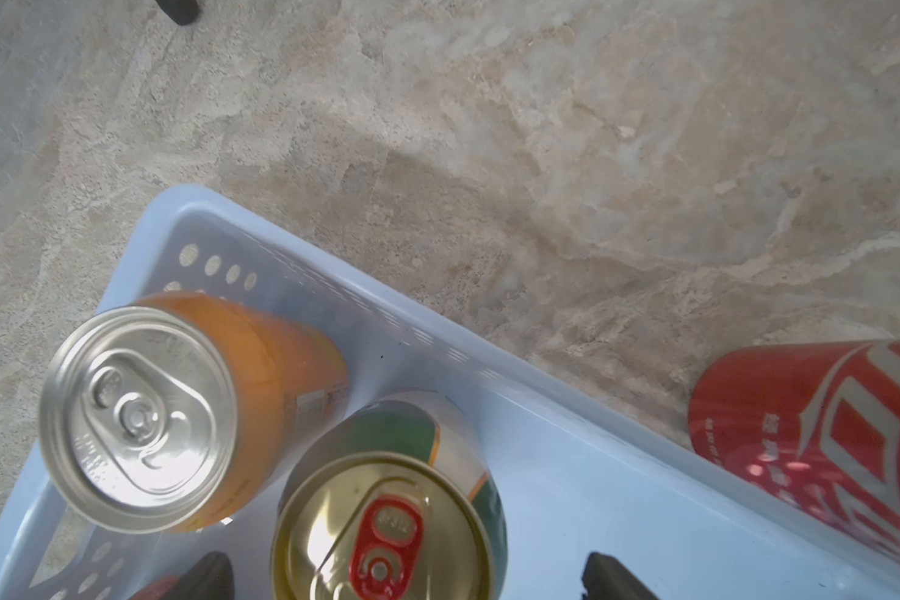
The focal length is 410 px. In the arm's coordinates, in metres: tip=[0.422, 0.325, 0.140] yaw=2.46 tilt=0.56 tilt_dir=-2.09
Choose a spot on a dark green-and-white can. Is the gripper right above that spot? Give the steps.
Dark green-and-white can: pixel (383, 558)
Spot straight below the gripper: (410, 563)
Error right in the image ≈ -0.007 m
Error up in the image ≈ 0.001 m
Image right, in the arm's axes = (cos(yaw), sin(yaw)) = (cos(2.46), sin(2.46)) = (-0.777, 0.630)
Image up, in the arm's axes = (-sin(yaw), cos(yaw)) = (-0.630, -0.777)
Move = error right · image right + error up · image up = -0.007 · (-0.777, 0.630) + 0.001 · (-0.630, -0.777) = (0.005, -0.005) m
Goal = tip + move = (0.422, 0.325) + (0.005, -0.005) = (0.427, 0.320) m
Length of the move = √(0.005² + (-0.005)²) = 0.007 m
Lined up (within 0.02 m)? 0.007 < 0.02, so yes
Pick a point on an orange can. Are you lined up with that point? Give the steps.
Orange can: pixel (143, 416)
Spot straight below the gripper: (410, 563)
Error right in the image ≈ -0.070 m
Error up in the image ≈ 0.032 m
Image right, in the arm's axes = (cos(yaw), sin(yaw)) = (cos(2.46), sin(2.46)) = (-0.777, 0.630)
Image up, in the arm's axes = (-sin(yaw), cos(yaw)) = (-0.630, -0.777)
Move = error right · image right + error up · image up = -0.070 · (-0.777, 0.630) + 0.032 · (-0.630, -0.777) = (0.034, -0.069) m
Goal = tip + move = (0.422, 0.325) + (0.034, -0.069) = (0.456, 0.256) m
Length of the move = √(0.034² + (-0.069)²) = 0.077 m
Lined up (within 0.02 m)? 0.077 ≥ 0.02, so no
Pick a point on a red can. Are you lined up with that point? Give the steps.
Red can: pixel (866, 458)
Spot straight below the gripper: (410, 563)
Error right in the image ≈ 0.125 m
Error up in the image ≈ 0.023 m
Image right, in the arm's axes = (cos(yaw), sin(yaw)) = (cos(2.46), sin(2.46)) = (-0.777, 0.630)
Image up, in the arm's axes = (-sin(yaw), cos(yaw)) = (-0.630, -0.777)
Move = error right · image right + error up · image up = 0.125 · (-0.777, 0.630) + 0.023 · (-0.630, -0.777) = (-0.112, 0.061) m
Goal = tip + move = (0.422, 0.325) + (-0.112, 0.061) = (0.310, 0.386) m
Length of the move = √((-0.112)² + 0.061²) = 0.128 m
Lined up (within 0.02 m)? 0.128 ≥ 0.02, so no
